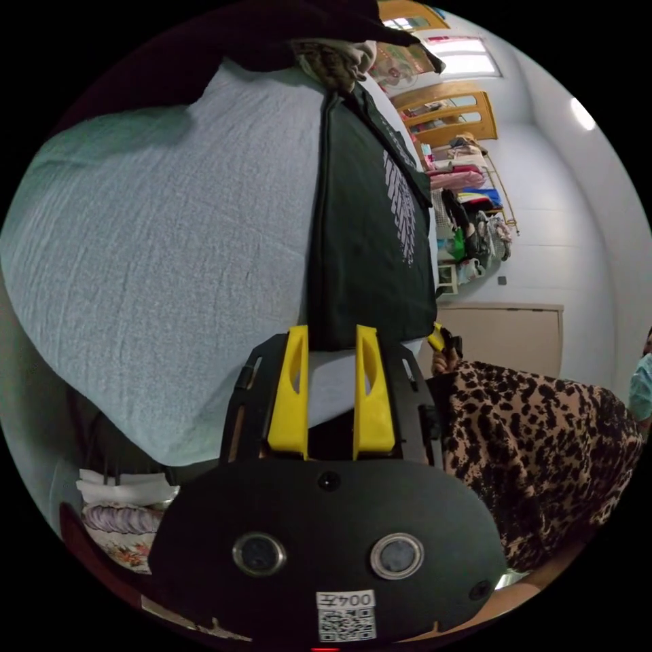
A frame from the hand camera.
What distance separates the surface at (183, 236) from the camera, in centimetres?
9.6
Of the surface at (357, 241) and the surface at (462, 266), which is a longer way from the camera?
surface at (462, 266)
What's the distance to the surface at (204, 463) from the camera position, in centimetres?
12.5
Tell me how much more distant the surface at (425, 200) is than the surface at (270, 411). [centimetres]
46.0
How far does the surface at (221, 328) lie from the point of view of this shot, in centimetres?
12.6
